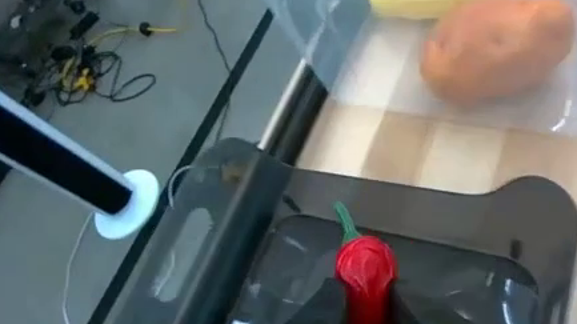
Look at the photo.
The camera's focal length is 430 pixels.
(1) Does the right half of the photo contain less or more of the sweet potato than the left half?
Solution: more
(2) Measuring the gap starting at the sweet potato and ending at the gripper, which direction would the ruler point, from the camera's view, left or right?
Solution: left
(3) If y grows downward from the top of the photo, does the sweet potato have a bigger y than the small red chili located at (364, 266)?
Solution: no
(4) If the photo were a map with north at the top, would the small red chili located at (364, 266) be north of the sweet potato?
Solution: no
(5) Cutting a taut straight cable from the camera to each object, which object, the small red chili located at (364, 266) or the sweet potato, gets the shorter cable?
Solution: the small red chili
